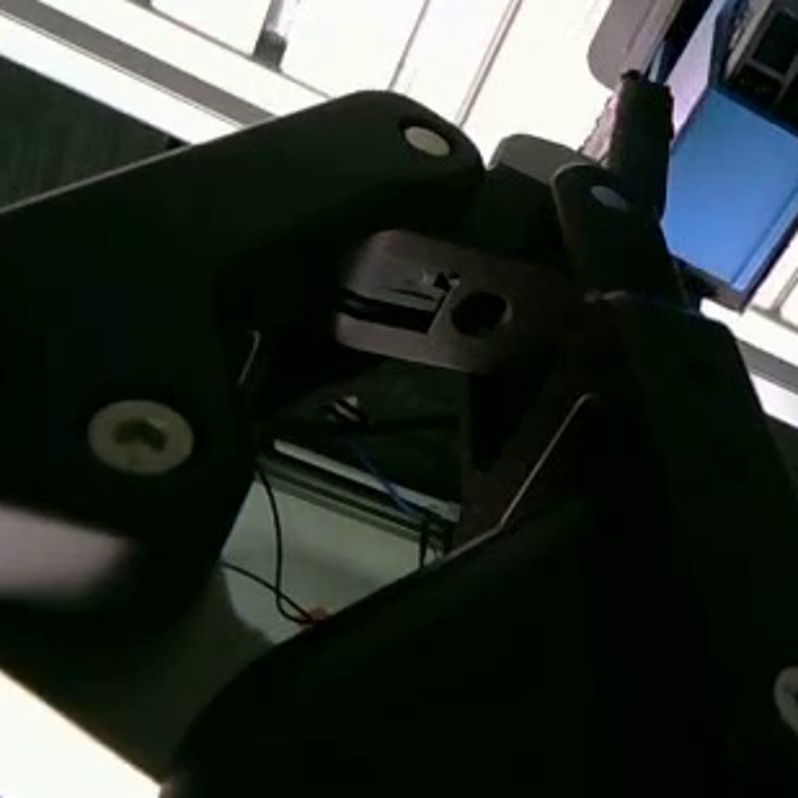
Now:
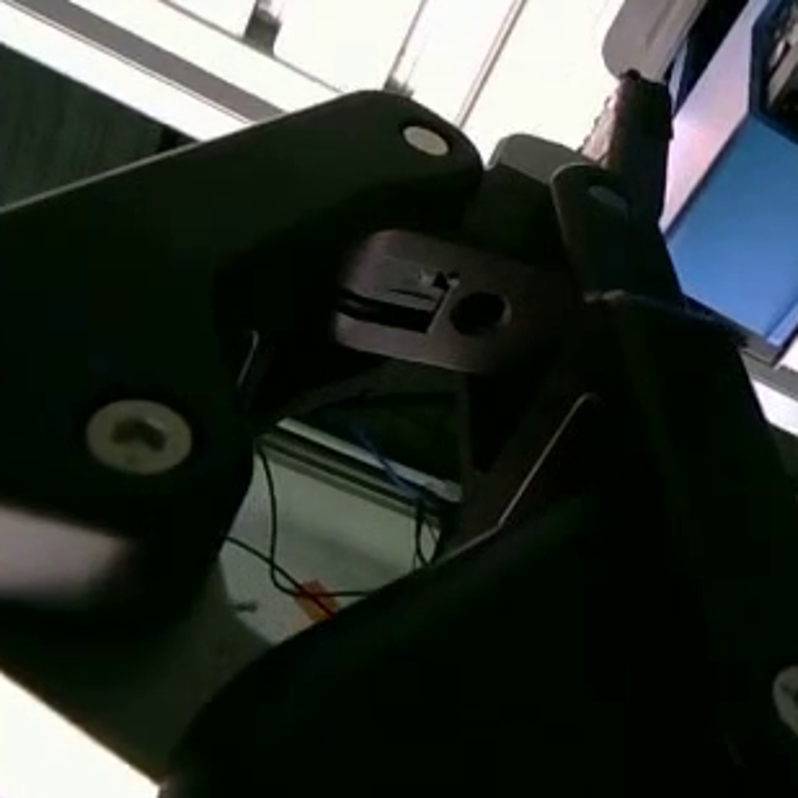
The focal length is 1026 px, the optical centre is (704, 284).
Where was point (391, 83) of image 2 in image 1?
[391, 92]
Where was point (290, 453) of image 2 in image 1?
[293, 479]
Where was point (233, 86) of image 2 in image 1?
[244, 101]
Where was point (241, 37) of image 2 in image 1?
[251, 56]
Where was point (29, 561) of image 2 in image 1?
on the gripper
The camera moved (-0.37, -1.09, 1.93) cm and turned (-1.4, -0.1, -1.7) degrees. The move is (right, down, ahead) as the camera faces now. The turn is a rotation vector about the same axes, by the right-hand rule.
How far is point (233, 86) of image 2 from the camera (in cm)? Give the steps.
Same point in image 1: (244, 101)
Lens distortion: small
Corrected for the turn = (244, 101) rotated by (1.4, 0.1, 1.7) degrees = (250, 62)
Shift in y = 62 - 86 = -24 px
Pixels from centre = 62 - 284 = -222 px
Depth = (focal length · move down - pixels from centre · move ahead) / shift = (1026 · (-1.09) - (-222) · 1.93) / (-24) = (-1118.34 - (-428.46)) / (-24) = -689.88 / (-24) = 28.7 cm
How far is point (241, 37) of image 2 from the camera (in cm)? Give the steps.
Same point in image 1: (251, 56)
Lens distortion: small
Corrected for the turn = (251, 56) rotated by (1.4, 0.1, 1.7) degrees = (258, 16)
Shift in y = 16 - 37 = -21 px
Pixels from centre = 16 - 284 = -268 px
Depth = (focal length · move down - pixels from centre · move ahead) / shift = (1026 · (-1.09) - (-268) · 1.93) / (-21) = (-1118.34 - (-517.24)) / (-21) = -601.1 / (-21) = 28.6 cm
